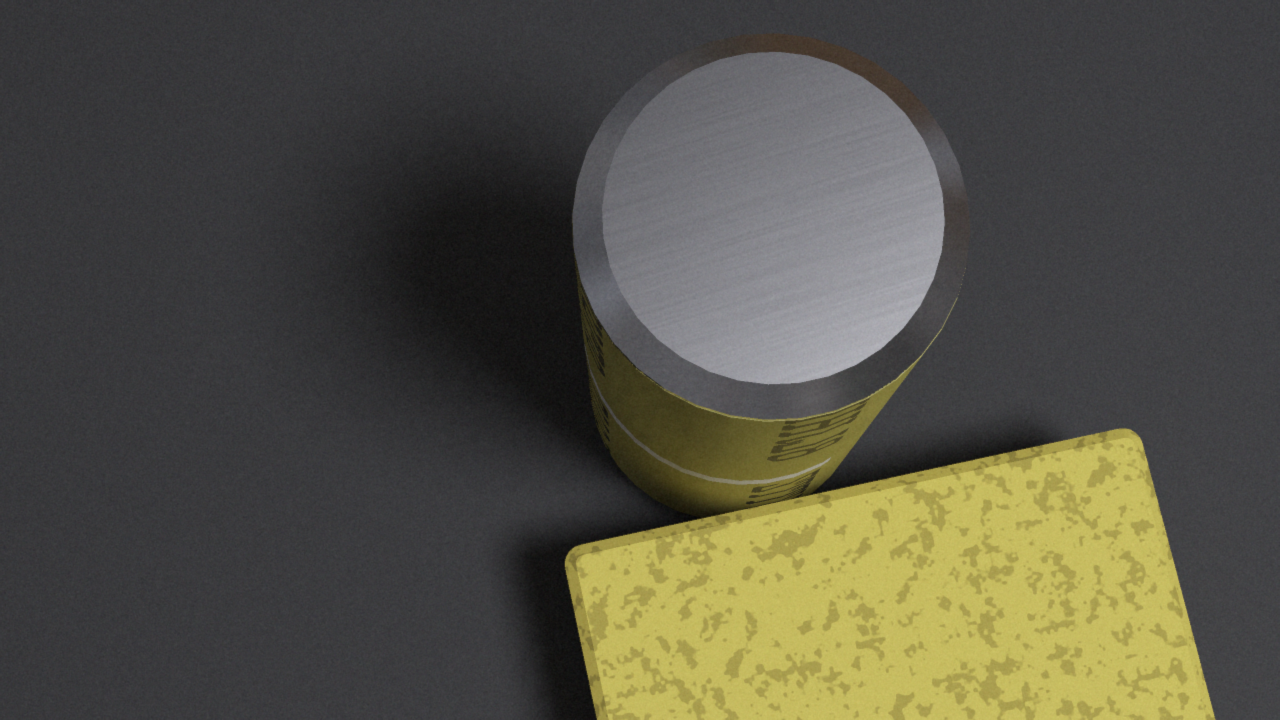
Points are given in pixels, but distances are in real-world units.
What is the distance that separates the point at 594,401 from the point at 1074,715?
0.327 ft

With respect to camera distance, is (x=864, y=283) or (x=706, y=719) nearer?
(x=864, y=283)

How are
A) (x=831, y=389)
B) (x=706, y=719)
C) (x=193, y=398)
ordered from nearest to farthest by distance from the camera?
(x=831, y=389) → (x=706, y=719) → (x=193, y=398)

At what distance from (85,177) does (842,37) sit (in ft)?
0.506

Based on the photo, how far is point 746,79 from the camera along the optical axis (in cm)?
27.2

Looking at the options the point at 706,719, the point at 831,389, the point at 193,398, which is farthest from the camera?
the point at 193,398

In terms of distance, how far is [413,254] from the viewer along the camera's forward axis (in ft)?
1.328

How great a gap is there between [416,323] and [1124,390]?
0.139m

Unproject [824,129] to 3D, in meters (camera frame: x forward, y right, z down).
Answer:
(0.270, 0.024, -0.030)

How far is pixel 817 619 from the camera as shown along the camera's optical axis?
1.169 ft

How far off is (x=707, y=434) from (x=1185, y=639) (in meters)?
0.116

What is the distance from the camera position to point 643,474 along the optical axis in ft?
1.206

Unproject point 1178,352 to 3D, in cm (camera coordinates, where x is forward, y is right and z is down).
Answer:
(40.2, 10.6, -0.1)

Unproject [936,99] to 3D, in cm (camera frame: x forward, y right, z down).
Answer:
(41.1, 6.0, -5.2)

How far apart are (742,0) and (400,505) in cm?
12.3

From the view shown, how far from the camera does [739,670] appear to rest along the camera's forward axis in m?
0.355

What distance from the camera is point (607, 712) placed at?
0.353 metres

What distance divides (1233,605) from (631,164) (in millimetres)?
184

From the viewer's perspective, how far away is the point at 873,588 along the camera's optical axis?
0.357 metres

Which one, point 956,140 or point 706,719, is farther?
point 956,140

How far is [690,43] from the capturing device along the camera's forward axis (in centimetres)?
41.3

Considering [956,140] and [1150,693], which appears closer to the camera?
[1150,693]

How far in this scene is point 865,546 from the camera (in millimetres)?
359
